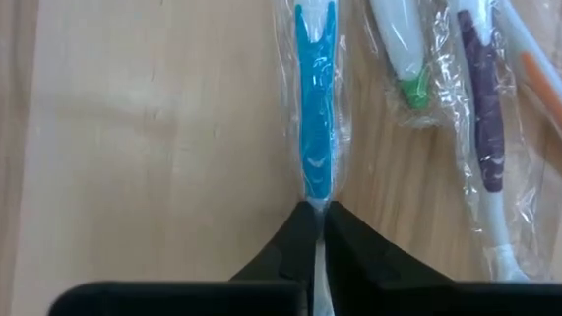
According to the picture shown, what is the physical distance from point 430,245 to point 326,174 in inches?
2.10

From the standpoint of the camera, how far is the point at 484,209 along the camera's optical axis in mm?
108

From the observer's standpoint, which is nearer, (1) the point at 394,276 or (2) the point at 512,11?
(1) the point at 394,276

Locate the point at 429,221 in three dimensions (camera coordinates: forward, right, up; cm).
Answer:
(11.5, 5.5, -2.3)

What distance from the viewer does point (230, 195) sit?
107mm

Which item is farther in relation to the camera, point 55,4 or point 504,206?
point 504,206

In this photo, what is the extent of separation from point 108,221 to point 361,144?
3.43 inches

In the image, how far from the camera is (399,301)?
0.160ft

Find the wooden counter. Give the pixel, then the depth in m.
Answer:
[144,128], 0.102 m

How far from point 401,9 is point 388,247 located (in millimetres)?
74

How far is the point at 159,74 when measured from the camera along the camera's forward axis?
0.334ft

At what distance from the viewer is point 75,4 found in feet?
0.322

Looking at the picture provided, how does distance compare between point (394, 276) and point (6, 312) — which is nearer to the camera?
point (394, 276)

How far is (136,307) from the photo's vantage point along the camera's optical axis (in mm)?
35

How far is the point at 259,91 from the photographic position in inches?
4.17

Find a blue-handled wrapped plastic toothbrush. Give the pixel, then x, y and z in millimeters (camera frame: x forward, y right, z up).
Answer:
[316,128], at (97, 11, 9)

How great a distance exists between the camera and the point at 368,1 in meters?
0.107

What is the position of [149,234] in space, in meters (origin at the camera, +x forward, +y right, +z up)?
(0.104, -0.043, -0.025)

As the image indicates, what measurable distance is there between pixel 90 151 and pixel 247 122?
0.050 metres
